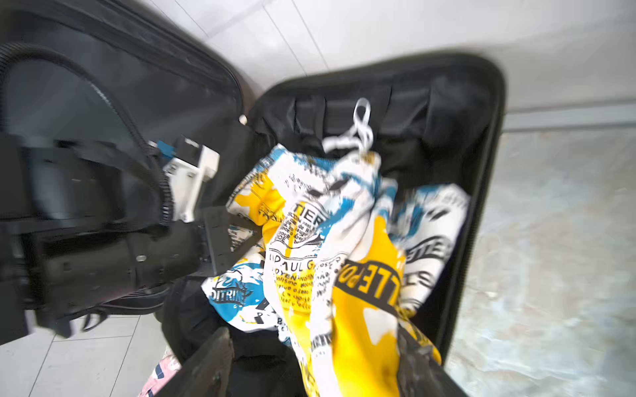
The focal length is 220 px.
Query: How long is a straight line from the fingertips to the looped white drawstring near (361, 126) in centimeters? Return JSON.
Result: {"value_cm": 24.0}
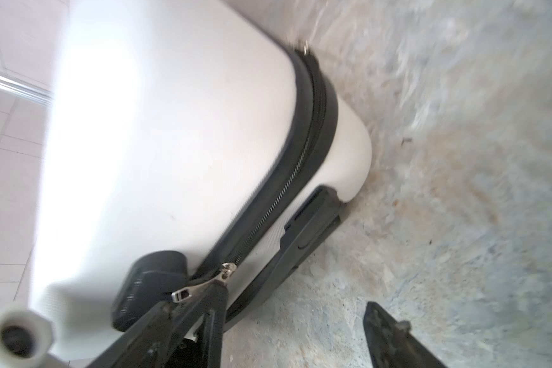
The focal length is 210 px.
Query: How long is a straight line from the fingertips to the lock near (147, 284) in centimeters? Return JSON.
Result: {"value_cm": 7.3}
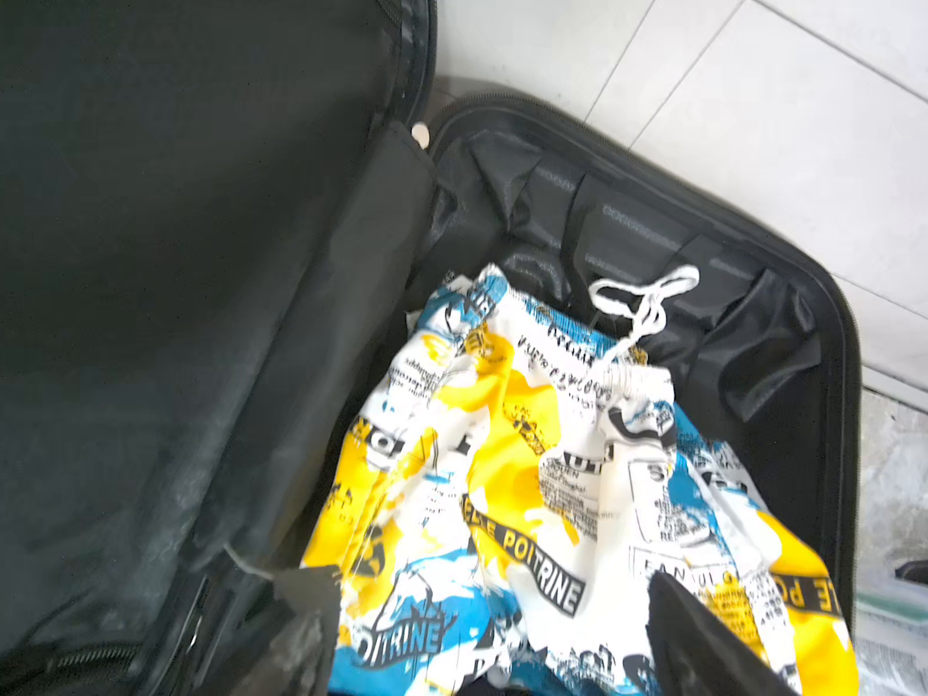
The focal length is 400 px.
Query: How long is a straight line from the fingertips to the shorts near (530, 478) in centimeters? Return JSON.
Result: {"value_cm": 14.1}
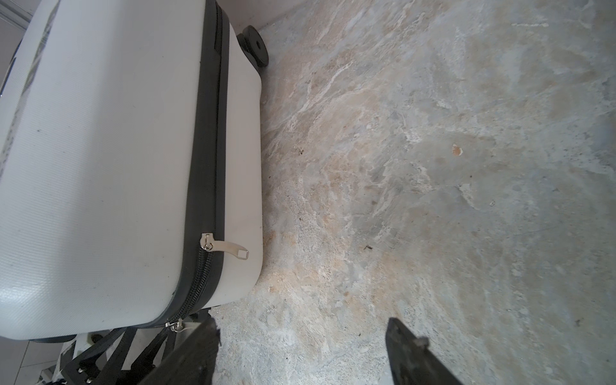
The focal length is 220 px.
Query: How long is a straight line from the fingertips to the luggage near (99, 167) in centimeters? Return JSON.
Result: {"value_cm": 15.0}
